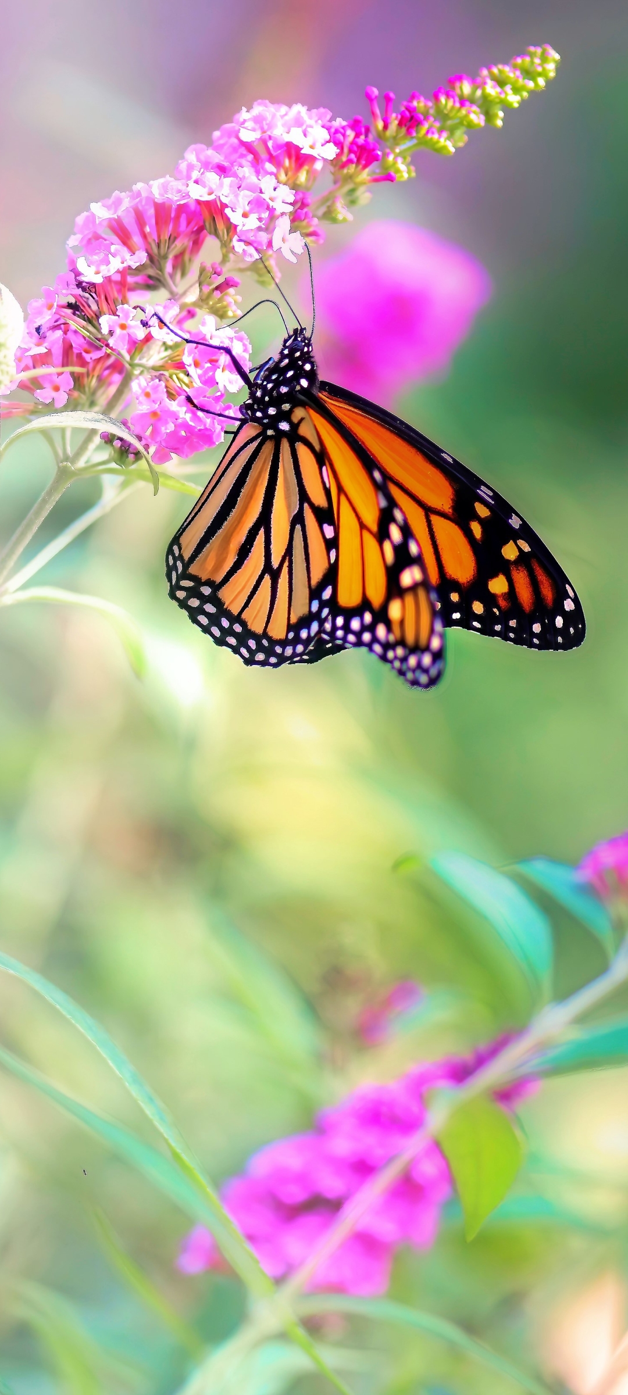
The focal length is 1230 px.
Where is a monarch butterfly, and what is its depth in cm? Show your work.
Location: (354, 537)
Opposite edges: (208, 483), (581, 621)
Size in the image = √((581 - 208)² + (621 - 483)²) = 398 px
True size ≈ 6.2 cm
Distance from the camera = focal length · true size / size in the image = 1230 · 6.2 / 398 = 19.2 cm
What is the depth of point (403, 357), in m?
0.276
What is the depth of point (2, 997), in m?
0.269
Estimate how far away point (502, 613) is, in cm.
18.8
